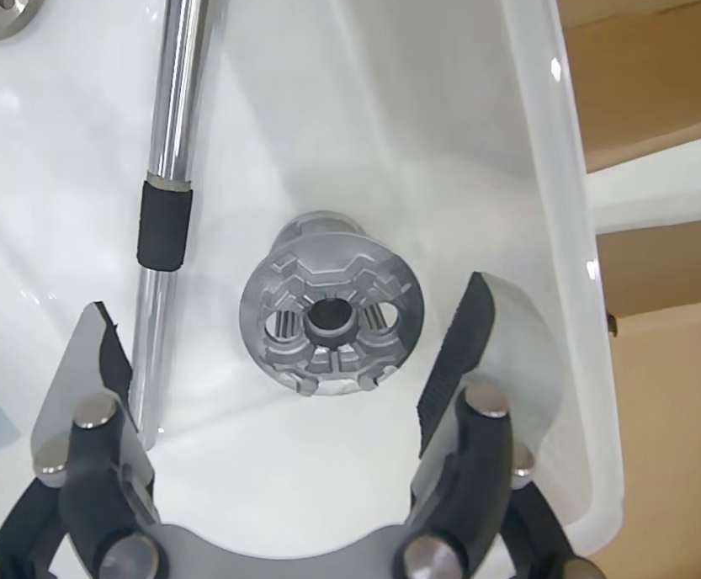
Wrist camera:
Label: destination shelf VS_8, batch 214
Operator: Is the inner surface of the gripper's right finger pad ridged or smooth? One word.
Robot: Ridged
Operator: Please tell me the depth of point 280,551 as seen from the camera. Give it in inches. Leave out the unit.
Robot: 10.3
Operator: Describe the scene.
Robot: An open two-fingered gripper is over a glossy white bin. Inside the bin are a round grey part with a hole in its center and a shiny rod with a black band. Brown, cardboard-like surfaces are visible outside the bin on the right.
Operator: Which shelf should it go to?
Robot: Shelf VS_8
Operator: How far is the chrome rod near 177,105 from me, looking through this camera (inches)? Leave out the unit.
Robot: 5.4
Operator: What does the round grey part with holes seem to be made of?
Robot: Grey plastic or metal
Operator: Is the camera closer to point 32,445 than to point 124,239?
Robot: Yep
